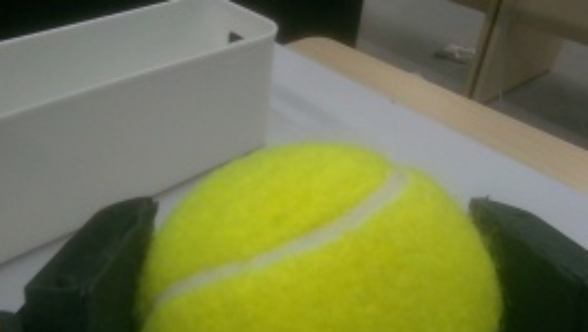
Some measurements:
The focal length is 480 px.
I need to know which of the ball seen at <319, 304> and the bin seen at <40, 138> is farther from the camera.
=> The bin
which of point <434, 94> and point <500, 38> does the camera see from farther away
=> Point <500, 38>
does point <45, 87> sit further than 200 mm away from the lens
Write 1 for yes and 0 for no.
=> 1
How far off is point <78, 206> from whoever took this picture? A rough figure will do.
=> Approx. 281 mm
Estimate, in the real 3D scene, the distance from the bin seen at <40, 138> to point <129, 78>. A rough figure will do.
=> Approx. 57 mm
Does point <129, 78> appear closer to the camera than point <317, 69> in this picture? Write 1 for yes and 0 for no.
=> 1
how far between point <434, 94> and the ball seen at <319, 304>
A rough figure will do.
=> Approx. 497 mm
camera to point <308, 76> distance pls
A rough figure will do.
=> Approx. 487 mm
